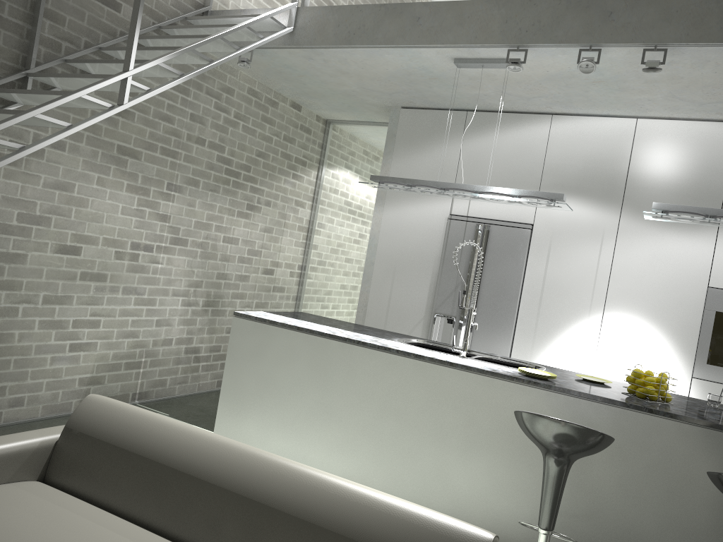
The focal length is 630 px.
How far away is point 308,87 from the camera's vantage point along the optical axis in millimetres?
5881

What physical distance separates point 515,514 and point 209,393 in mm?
3391

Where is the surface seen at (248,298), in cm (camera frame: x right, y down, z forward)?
(-114, 27, 633)

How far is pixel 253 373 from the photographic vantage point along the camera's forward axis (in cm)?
425

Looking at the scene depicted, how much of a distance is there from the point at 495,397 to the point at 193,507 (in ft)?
6.12

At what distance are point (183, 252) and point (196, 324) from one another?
71 centimetres

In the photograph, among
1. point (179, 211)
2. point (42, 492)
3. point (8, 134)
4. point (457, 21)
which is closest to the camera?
point (42, 492)

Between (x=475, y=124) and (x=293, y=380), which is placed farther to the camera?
(x=475, y=124)

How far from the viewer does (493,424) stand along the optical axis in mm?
3507

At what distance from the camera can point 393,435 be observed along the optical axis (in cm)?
377

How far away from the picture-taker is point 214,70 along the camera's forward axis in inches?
212

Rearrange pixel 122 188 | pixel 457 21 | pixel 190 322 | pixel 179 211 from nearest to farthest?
pixel 457 21, pixel 122 188, pixel 179 211, pixel 190 322

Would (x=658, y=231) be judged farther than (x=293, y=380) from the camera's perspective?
Yes

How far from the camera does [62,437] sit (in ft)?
8.47

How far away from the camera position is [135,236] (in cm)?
489

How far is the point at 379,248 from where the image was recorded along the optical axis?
19.7 ft

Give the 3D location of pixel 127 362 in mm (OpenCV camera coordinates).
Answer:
(-1878, 734, 5024)

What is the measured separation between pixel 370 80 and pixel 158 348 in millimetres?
2902

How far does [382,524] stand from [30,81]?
3456 mm

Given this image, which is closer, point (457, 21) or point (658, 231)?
point (457, 21)

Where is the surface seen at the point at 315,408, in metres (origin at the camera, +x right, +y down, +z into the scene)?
(-0.30, 0.88, 4.02)

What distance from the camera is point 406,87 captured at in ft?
17.5

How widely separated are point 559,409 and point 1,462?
2.62 meters
